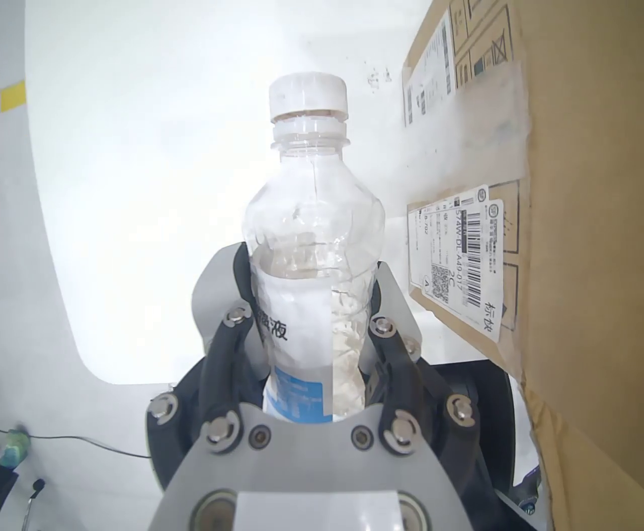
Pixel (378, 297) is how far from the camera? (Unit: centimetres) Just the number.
11.0
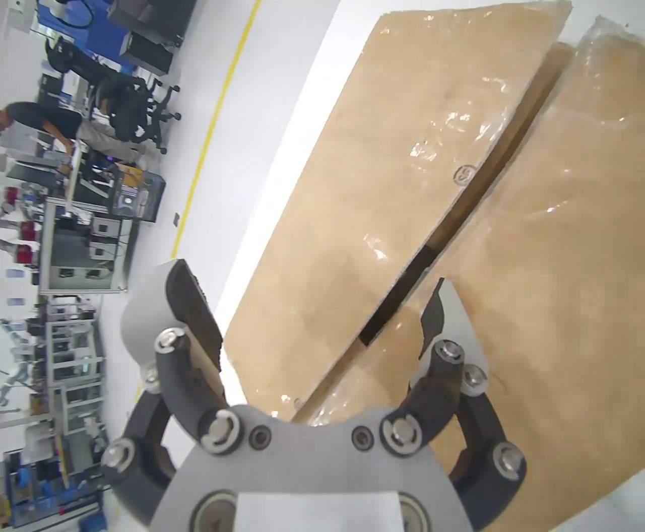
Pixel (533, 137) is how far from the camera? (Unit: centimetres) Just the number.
10.3
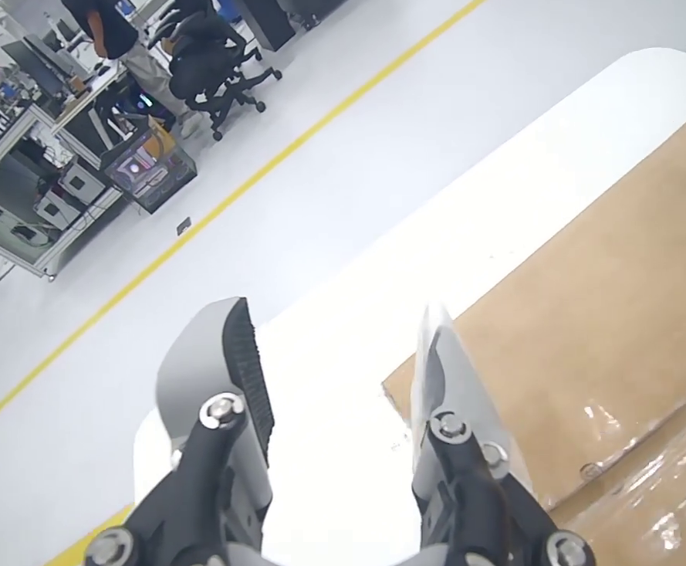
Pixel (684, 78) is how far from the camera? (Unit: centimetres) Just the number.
46.0
